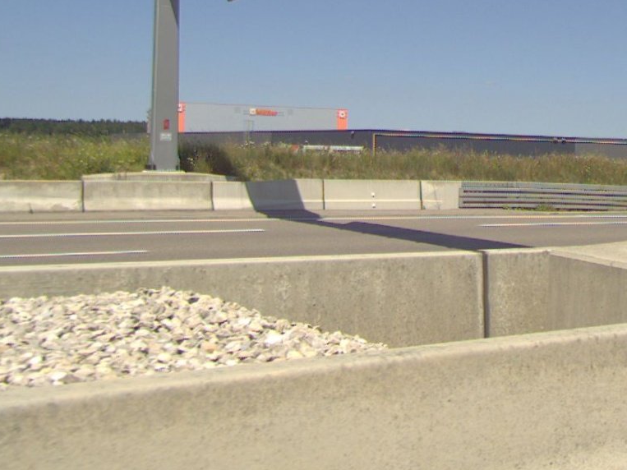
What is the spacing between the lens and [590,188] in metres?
29.1

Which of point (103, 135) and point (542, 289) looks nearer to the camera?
point (542, 289)

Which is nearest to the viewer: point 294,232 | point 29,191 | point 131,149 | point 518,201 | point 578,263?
point 578,263

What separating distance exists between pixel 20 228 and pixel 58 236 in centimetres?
195

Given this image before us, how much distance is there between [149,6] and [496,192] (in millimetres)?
12807

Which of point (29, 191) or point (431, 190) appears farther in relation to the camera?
point (431, 190)

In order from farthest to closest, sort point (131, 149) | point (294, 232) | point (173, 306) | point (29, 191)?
point (131, 149), point (29, 191), point (294, 232), point (173, 306)

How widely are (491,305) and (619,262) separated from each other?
127cm

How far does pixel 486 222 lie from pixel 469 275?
13.7 m

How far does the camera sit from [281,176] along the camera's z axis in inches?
976

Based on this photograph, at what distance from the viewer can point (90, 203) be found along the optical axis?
73.9 ft

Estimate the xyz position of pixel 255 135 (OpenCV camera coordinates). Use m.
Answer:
(-1.95, -3.34, 28.54)

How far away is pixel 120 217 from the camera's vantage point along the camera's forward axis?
1971 cm

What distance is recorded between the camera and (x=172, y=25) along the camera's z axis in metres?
25.2

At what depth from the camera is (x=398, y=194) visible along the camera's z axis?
26.3m

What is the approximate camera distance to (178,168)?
25.2 metres

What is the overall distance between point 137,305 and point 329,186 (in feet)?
70.5

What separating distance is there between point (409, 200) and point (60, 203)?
1062 cm

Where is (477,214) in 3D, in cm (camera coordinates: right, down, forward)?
(454, -54, 2207)

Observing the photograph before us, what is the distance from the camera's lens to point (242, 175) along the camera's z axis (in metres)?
24.3

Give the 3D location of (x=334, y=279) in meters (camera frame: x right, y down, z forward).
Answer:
(0.15, 0.28, 5.47)

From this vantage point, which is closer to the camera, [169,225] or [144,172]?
[169,225]

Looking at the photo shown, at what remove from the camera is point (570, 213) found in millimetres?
22884
